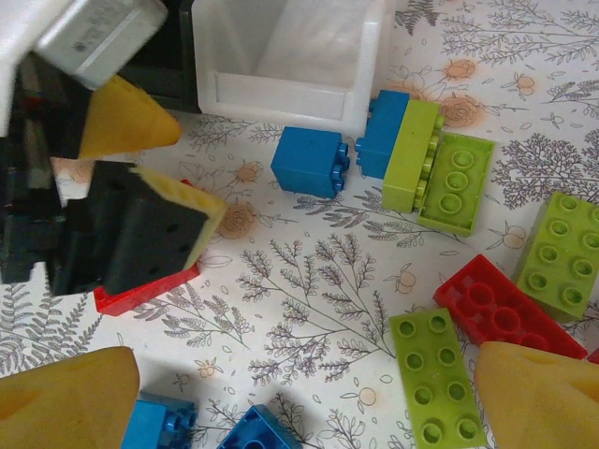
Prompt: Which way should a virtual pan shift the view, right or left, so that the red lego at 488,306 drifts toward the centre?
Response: right

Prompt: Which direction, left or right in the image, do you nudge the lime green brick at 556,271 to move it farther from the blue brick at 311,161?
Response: right

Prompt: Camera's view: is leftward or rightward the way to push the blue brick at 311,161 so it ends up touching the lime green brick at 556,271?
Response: rightward

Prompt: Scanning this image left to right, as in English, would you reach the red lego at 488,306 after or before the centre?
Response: after

